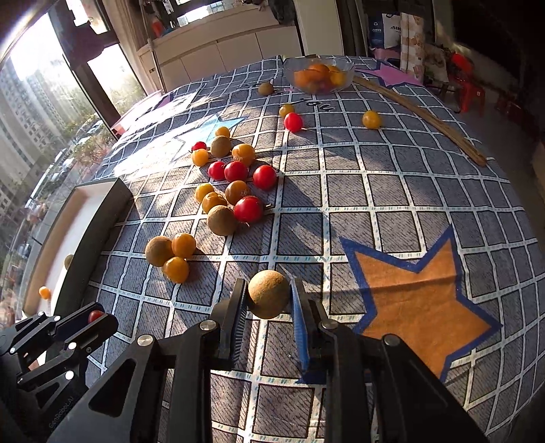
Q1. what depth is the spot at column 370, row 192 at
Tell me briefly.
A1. It's roughly 0.164 meters from the lens.

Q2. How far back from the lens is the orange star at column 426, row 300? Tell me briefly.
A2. Maybe 0.108 meters.

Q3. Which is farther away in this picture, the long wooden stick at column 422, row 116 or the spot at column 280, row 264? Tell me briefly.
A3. Farther: the long wooden stick at column 422, row 116

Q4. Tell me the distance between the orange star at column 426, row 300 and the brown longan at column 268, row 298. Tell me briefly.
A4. It comes to 0.109 meters.

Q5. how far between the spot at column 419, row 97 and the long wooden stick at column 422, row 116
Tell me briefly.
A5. My estimate is 0.087 meters.

